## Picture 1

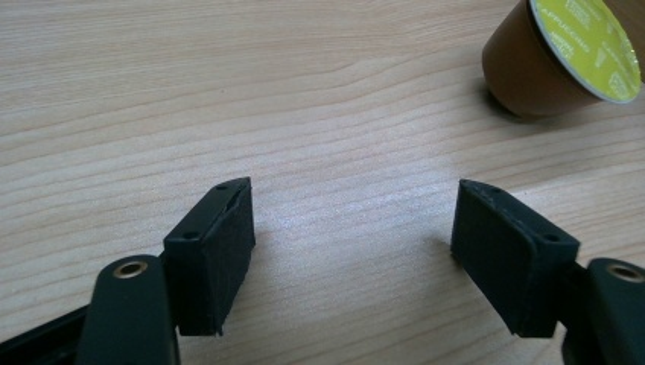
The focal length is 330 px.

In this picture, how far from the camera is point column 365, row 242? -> about 11.1 centimeters
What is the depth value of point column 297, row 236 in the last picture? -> about 11.1 centimeters
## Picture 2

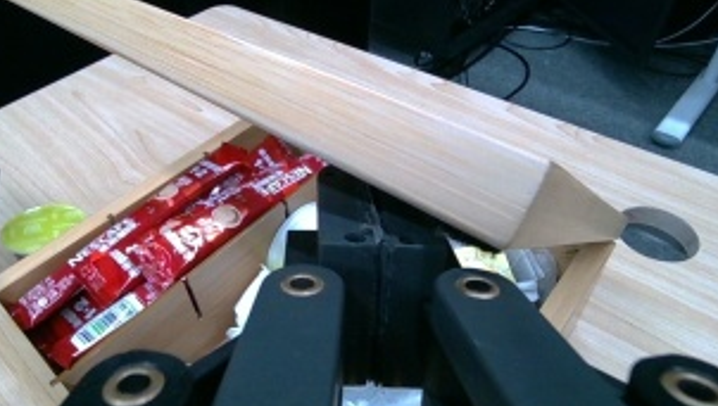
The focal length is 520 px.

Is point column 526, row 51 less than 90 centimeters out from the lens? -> no
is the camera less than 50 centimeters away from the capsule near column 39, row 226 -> yes
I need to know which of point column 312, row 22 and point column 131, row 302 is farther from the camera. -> point column 312, row 22
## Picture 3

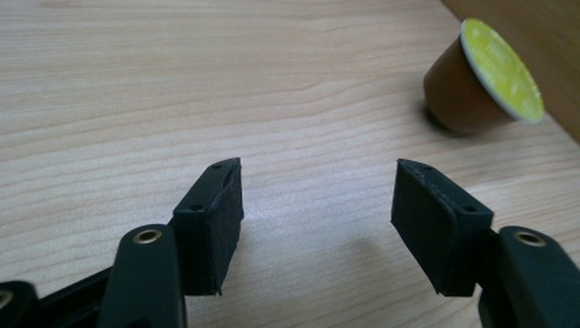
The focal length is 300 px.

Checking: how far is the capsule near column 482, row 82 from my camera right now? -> about 12.0 centimeters
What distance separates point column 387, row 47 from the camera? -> about 19.0 centimeters
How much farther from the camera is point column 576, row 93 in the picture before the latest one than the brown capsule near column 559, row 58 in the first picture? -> 150.5 centimeters
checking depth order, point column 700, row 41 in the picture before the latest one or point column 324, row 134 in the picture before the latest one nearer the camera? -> point column 324, row 134 in the picture before the latest one
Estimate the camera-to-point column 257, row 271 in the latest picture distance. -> about 10.9 centimeters
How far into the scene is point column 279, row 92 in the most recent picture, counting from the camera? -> about 16.0 centimeters
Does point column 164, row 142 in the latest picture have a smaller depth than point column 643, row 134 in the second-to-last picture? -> yes
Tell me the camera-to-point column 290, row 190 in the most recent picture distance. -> about 12.9 centimeters
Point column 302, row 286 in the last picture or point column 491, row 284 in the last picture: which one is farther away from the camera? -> point column 302, row 286 in the last picture
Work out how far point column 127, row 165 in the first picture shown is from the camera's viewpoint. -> about 12.4 centimeters
